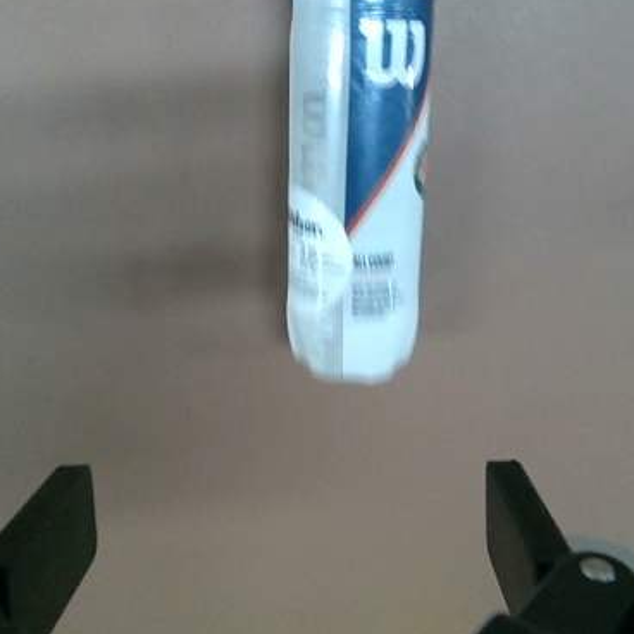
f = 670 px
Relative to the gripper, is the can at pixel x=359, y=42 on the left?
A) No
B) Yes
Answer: A) No
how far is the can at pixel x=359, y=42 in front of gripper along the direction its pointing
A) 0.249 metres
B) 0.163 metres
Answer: B) 0.163 metres
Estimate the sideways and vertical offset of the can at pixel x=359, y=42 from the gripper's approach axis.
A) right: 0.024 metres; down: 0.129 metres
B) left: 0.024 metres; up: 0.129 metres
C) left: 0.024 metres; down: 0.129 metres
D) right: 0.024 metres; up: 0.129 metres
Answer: D) right: 0.024 metres; up: 0.129 metres
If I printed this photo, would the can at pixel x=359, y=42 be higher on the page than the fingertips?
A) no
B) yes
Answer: B) yes
